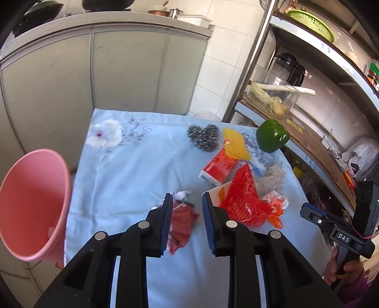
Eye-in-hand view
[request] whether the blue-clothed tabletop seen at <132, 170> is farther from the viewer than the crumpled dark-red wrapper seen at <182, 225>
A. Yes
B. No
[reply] A
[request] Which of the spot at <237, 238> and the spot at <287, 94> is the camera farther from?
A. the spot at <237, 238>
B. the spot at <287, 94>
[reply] B
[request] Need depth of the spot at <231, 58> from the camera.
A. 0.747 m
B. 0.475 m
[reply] A
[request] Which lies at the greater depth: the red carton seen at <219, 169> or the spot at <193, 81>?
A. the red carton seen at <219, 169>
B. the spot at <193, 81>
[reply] B
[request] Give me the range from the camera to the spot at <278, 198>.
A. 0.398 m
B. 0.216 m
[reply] B
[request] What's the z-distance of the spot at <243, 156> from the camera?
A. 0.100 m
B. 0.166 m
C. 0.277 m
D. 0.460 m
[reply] C
